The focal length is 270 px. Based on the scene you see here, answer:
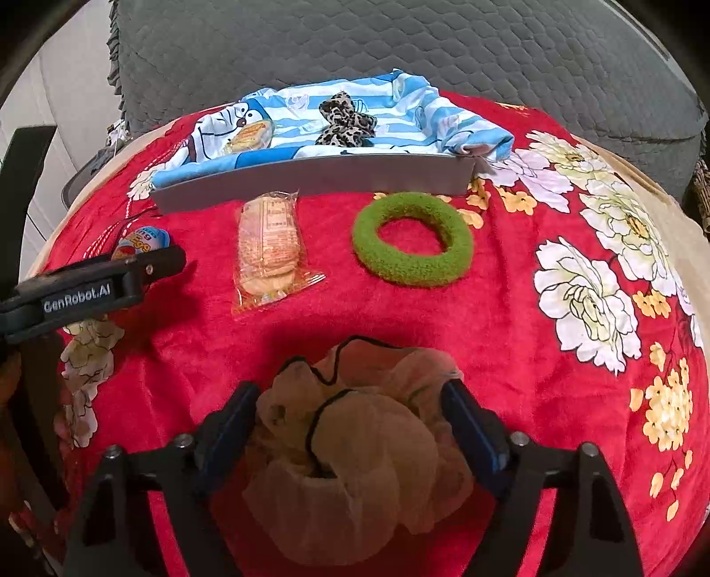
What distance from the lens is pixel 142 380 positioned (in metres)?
0.126

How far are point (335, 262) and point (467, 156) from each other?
0.139 meters

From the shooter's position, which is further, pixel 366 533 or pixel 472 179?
pixel 472 179

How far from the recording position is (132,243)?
6.18 inches

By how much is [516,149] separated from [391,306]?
296mm

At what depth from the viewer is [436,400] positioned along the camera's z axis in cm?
10.6

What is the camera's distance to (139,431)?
0.109m

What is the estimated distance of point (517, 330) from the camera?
132 millimetres

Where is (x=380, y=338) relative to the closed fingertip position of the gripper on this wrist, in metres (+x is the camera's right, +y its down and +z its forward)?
(0.013, -0.022, 0.008)

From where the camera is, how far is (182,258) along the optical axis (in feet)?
0.483

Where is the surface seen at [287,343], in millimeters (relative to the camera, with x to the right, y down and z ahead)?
(-34, 17, 138)

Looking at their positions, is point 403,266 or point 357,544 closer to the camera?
point 357,544

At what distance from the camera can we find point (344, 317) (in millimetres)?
144

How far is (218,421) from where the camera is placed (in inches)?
3.12

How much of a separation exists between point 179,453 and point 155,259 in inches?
4.42

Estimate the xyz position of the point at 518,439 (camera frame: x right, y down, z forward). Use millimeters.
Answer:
(53, 41, 68)

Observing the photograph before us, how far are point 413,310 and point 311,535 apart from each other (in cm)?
11.8

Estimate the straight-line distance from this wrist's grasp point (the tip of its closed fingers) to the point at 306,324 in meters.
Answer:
0.041

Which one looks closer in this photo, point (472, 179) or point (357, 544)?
point (357, 544)

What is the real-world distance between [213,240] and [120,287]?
114 mm

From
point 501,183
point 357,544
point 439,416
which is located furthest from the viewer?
point 501,183

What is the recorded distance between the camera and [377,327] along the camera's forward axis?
14.0 cm

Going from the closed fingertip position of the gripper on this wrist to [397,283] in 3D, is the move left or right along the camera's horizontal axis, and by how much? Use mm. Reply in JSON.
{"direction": "right", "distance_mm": 24}

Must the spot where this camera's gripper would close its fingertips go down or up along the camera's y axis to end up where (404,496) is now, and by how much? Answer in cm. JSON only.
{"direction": "down", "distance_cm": 3.1}

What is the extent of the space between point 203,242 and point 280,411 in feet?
0.515

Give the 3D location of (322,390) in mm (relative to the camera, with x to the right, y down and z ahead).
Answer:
(-13, 33, 108)

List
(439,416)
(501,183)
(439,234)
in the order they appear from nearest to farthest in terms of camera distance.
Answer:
(439,416) → (439,234) → (501,183)
